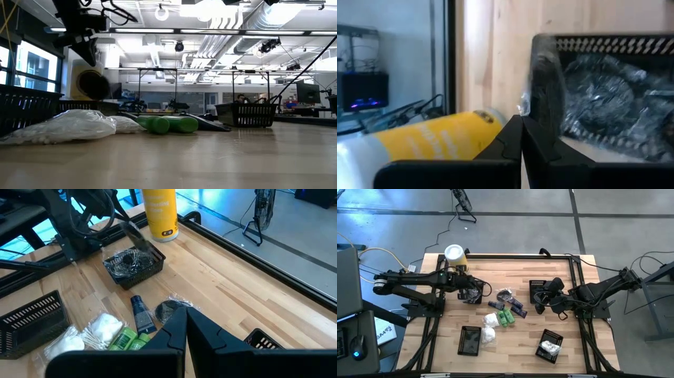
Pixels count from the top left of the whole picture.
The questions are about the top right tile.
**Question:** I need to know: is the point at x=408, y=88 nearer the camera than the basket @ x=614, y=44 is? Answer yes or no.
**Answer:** No.

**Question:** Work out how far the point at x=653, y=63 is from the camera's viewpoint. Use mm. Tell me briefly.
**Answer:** The distance between the lens and the point at x=653, y=63 is 162 millimetres.

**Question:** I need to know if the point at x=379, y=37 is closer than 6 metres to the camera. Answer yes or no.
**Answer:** Yes.

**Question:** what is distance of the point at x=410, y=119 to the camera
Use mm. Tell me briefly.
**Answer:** Measured from the camera, the point at x=410, y=119 is 1627 millimetres away.

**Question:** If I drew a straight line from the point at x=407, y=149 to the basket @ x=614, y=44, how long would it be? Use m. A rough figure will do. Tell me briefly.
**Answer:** The distance from the point at x=407, y=149 to the basket @ x=614, y=44 is 0.23 metres.

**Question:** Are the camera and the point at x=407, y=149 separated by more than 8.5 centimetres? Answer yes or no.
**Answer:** Yes.

